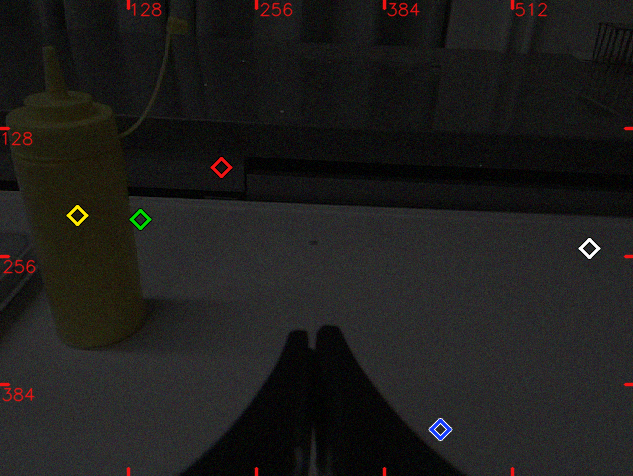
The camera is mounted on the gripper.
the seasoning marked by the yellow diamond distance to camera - 31 cm
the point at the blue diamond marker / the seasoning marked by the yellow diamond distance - 26 cm
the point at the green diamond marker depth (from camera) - 54 cm
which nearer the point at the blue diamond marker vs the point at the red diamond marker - The point at the blue diamond marker
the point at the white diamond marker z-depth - 53 cm
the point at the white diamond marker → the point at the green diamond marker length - 47 cm
